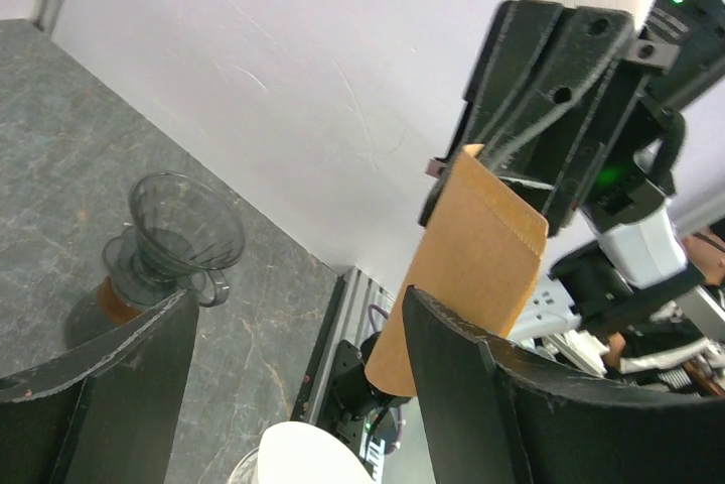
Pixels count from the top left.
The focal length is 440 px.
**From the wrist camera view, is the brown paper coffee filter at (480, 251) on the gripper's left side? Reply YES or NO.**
NO

